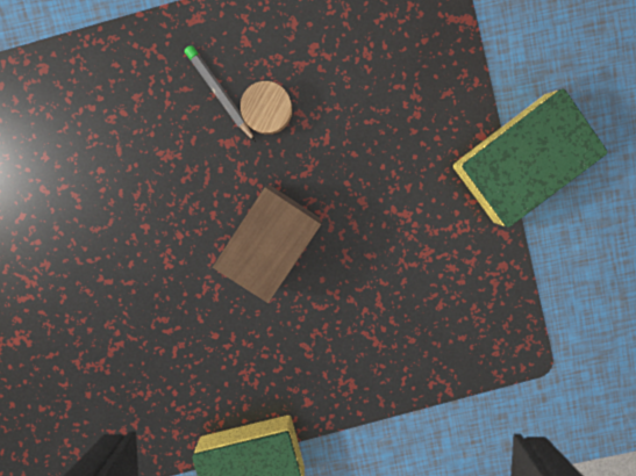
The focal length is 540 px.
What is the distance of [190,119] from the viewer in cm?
45.5

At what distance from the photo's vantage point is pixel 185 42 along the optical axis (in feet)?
1.464

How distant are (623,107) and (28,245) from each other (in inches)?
20.63

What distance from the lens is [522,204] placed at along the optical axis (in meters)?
0.433

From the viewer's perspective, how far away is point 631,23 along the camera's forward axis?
0.449m

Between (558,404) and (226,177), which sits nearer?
(226,177)

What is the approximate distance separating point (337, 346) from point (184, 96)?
0.830 ft

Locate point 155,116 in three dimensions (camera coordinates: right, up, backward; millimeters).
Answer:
(-137, 102, -454)

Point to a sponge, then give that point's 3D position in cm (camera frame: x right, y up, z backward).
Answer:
(530, 158), at (17.0, 6.3, -42.9)

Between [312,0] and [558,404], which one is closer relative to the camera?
[312,0]

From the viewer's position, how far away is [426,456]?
49.8cm

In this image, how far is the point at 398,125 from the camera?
457 millimetres

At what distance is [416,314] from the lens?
479mm

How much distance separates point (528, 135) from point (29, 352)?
18.25 inches

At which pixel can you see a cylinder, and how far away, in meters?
[266,107], 0.432 meters

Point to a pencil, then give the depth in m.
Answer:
(218, 89), 0.444 m

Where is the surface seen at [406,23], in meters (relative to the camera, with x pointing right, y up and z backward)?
(0.073, 0.177, -0.446)

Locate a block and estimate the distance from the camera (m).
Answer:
(268,243), 0.416 m

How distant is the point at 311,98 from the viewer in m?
0.453

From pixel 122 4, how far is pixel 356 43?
194 millimetres
